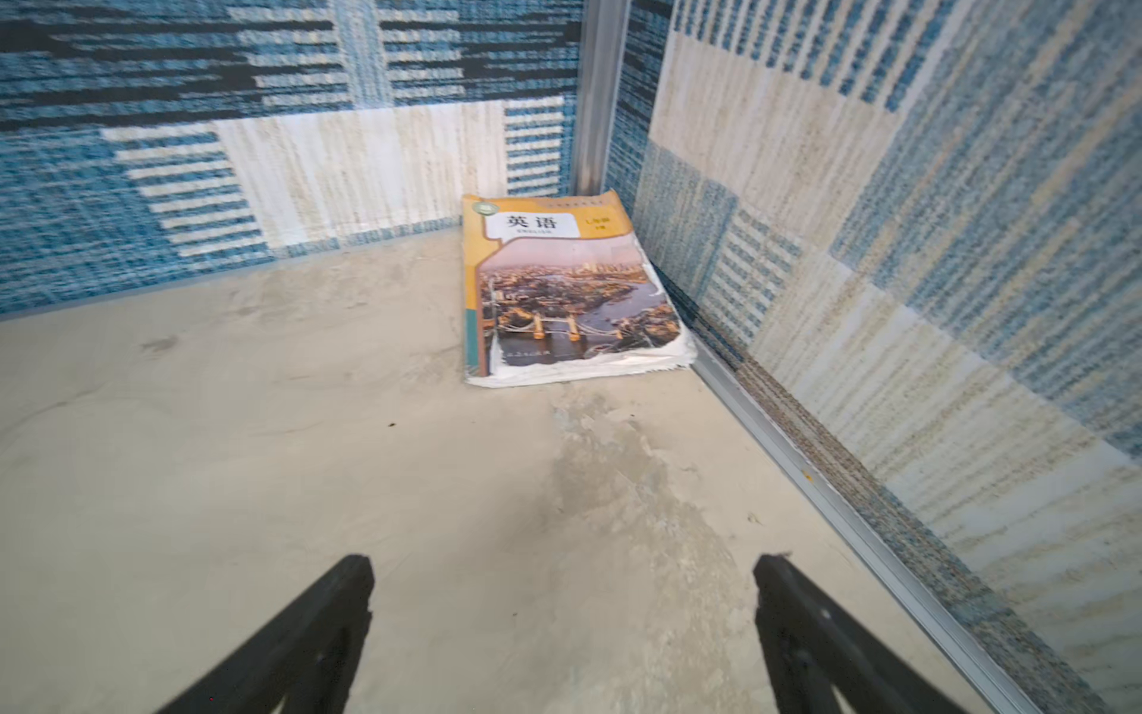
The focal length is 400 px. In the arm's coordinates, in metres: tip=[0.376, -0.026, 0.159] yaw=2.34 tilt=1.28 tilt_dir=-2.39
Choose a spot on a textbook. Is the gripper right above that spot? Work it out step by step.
Textbook: at (569, 291)
Where the gripper would land: (547, 699)
Error right in the picture ≈ 0.007 m
Error up in the picture ≈ 0.272 m
Picture right, in the arm's axes = (cos(yaw), sin(yaw)) = (cos(2.34), sin(2.34)) = (-0.696, 0.718)
Picture up, in the arm's axes = (-sin(yaw), cos(yaw)) = (-0.718, -0.696)
Move = error right * picture right + error up * picture up = 0.007 * (-0.696, 0.718) + 0.272 * (-0.718, -0.696) = (-0.200, -0.184) m
Target = tip + move = (0.376, -0.026) + (-0.200, -0.184) = (0.176, -0.210) m
Distance to move = sqrt((-0.200)^2 + (-0.184)^2) = 0.272 m
Lined up (within 0.02 m)? 0.272 >= 0.02, so no
